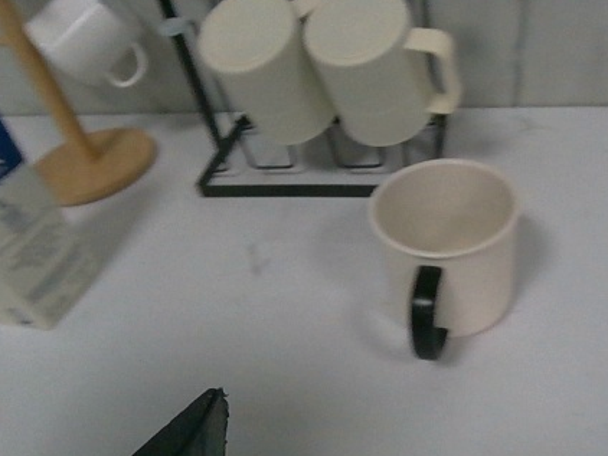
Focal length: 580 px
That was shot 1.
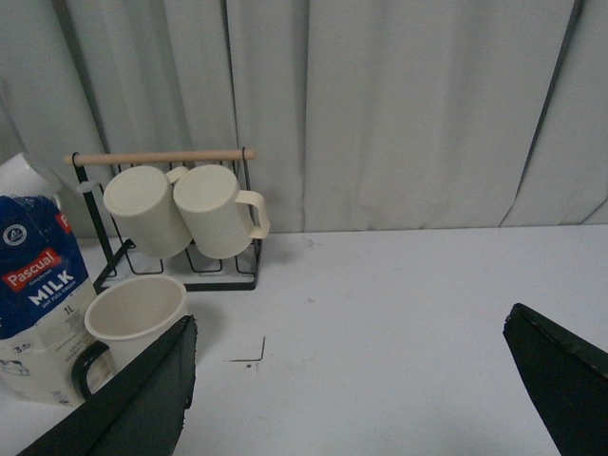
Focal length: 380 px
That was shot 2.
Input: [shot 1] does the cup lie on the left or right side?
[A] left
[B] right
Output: B
